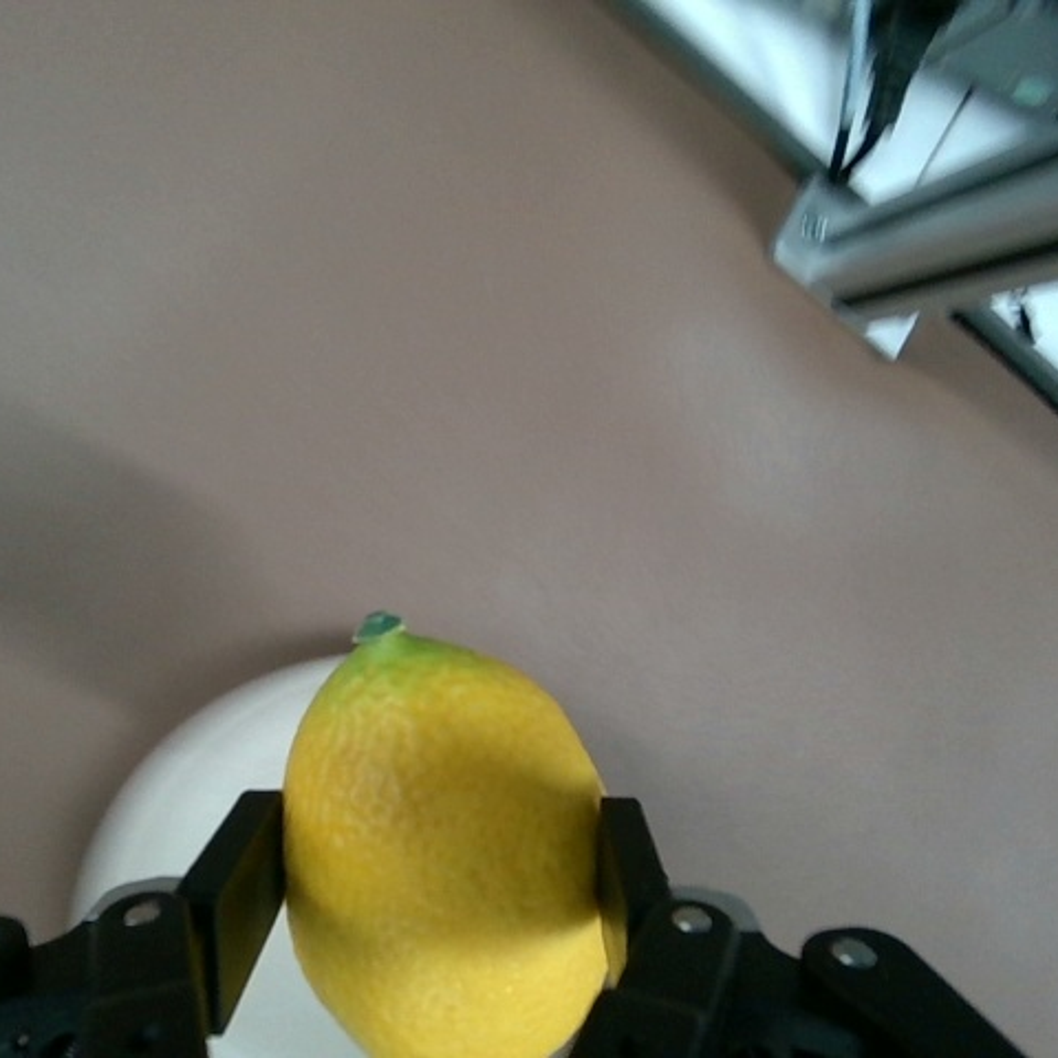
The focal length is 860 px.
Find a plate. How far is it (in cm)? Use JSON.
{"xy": [168, 818], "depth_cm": 29.8}
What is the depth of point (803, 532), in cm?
38.5
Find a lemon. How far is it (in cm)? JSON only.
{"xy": [444, 838], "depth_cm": 13.0}
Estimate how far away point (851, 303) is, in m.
0.37
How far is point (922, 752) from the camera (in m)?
0.41
